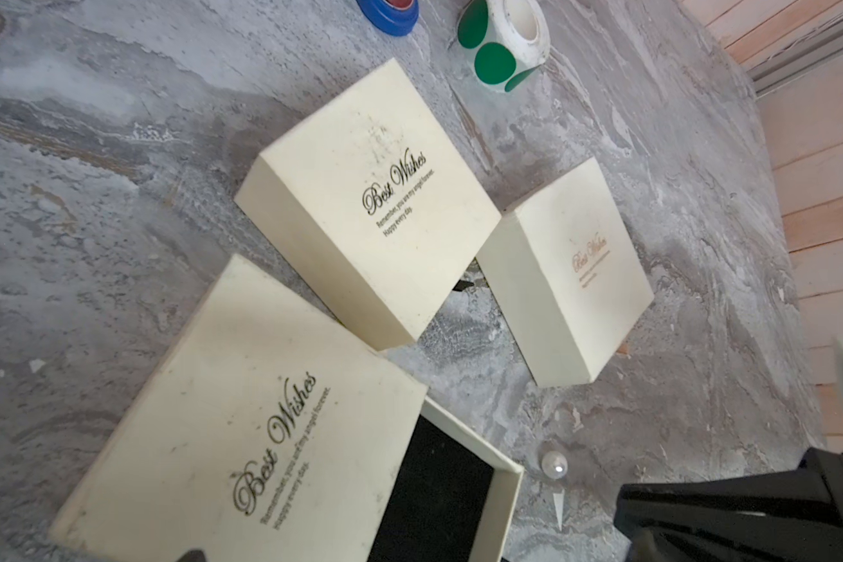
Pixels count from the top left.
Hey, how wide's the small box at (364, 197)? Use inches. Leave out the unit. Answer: 3.3
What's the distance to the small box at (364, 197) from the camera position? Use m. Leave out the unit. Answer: 0.156
